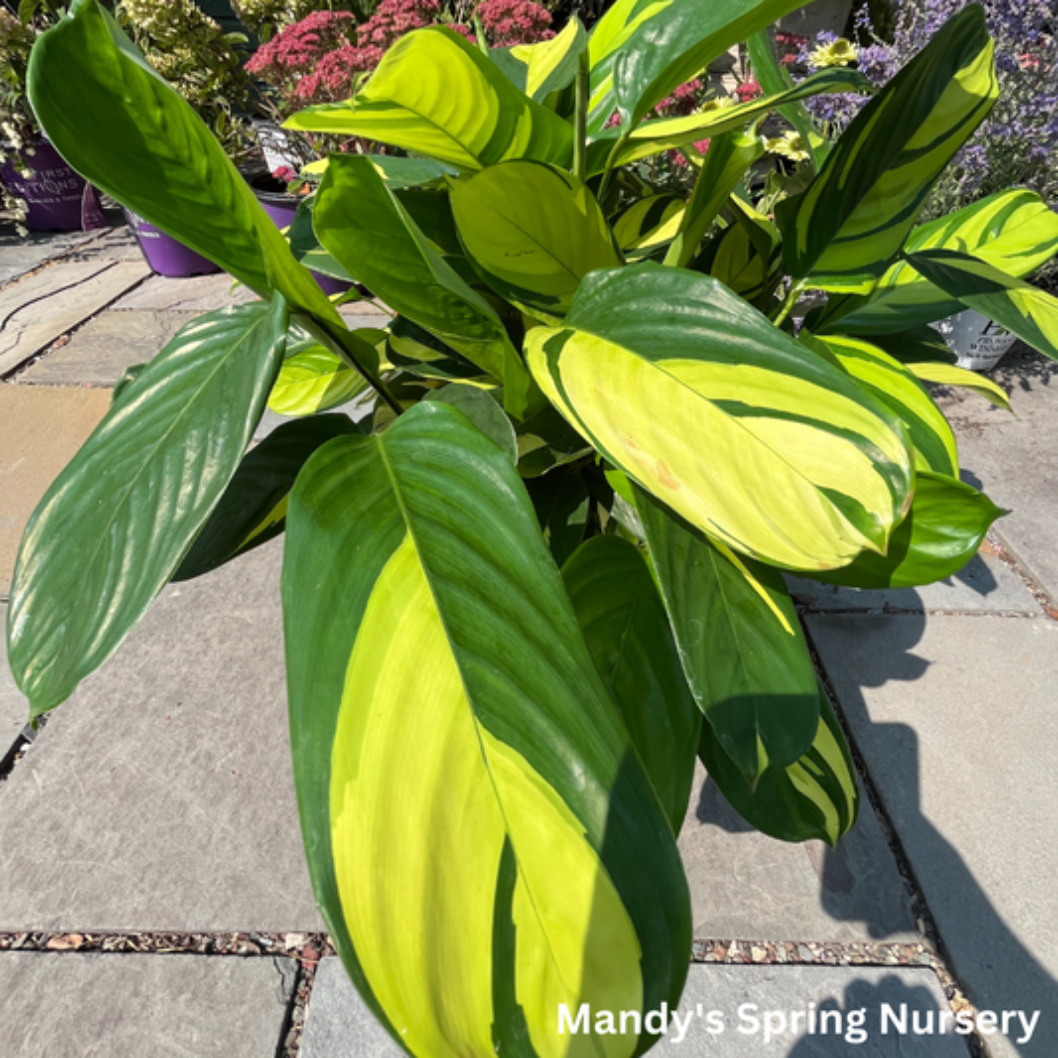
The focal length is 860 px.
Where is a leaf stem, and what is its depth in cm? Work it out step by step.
Location: (582, 118)
Edges: (580, 179), (584, 48)
Size in pixels = √((584 − 580)² + (179 − 48)²) = 131 px
Real size ≈ 10.3 cm
Depth = focal length × real size / size in pixels = 860 × 10.3 / 131 = 67.6 cm
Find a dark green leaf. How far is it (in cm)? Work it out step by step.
Location: (135, 497)
Edges: (20, 683), (278, 298)
Size in pixels = √((278 − 20)² + (683 − 298)²) = 463 px
Real size ≈ 28.2 cm
Depth = focal length × real size / size in pixels = 860 × 28.2 / 463 = 52.4 cm
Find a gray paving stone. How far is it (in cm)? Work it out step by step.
Location: (731, 1013)
Edges: (308, 1019), (945, 1007)
Size in pixels = √((945 − 308)² + (1019 − 1007)²) = 637 px
Real size ≈ 63.9 cm
Depth = focal length × real size / size in pixels = 860 × 63.9 / 637 = 86.3 cm
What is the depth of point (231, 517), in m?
0.694
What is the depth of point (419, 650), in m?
0.480
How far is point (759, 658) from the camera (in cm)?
60.4
